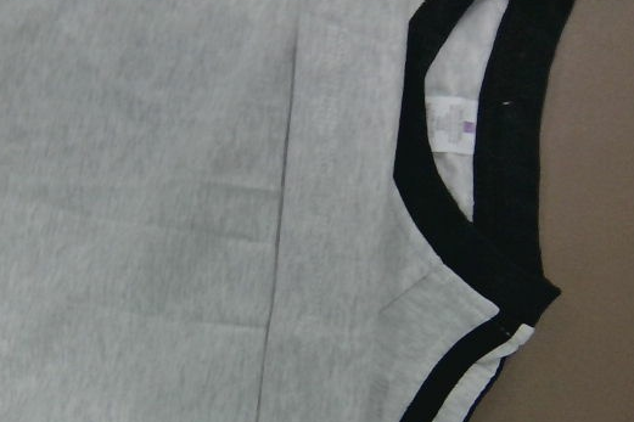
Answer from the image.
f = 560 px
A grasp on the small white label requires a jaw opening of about 2.1 centimeters.
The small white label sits 25.1 centimeters from the camera.
